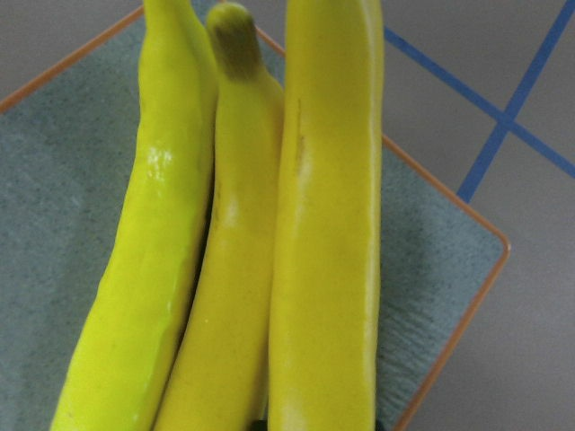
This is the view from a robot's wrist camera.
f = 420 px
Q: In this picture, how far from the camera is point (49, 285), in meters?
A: It's roughly 0.173 m from the lens.
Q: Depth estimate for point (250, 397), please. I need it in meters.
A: It's about 0.133 m away.
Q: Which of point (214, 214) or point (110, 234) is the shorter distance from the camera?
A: Point (214, 214) is closer.
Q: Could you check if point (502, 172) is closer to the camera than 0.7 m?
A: Yes.
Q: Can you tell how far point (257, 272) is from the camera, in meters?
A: Its depth is about 0.137 m.
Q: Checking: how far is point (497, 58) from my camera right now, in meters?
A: Close to 0.315 m.
